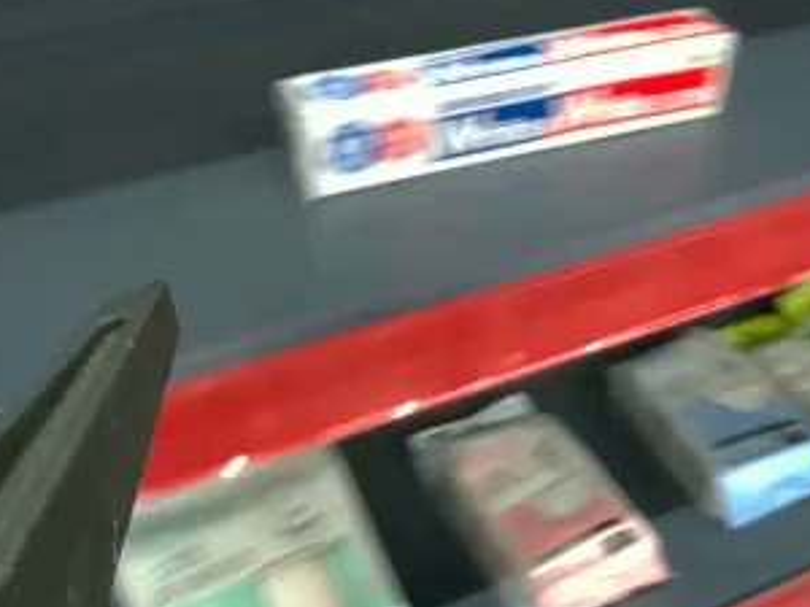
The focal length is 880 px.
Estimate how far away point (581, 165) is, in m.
0.39
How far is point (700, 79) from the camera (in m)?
0.41
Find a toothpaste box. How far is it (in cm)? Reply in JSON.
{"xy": [411, 117], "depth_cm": 37.1}
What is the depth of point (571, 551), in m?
0.67
